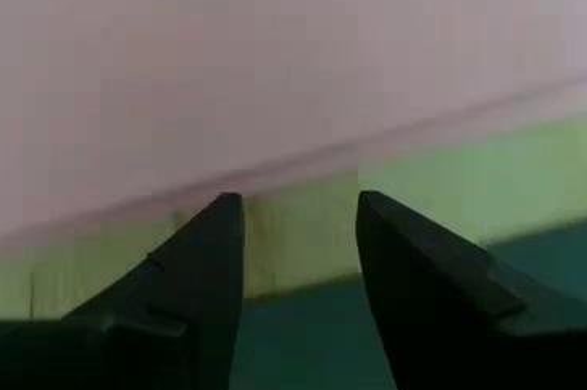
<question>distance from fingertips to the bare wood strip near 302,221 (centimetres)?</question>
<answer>1.1 cm.</answer>
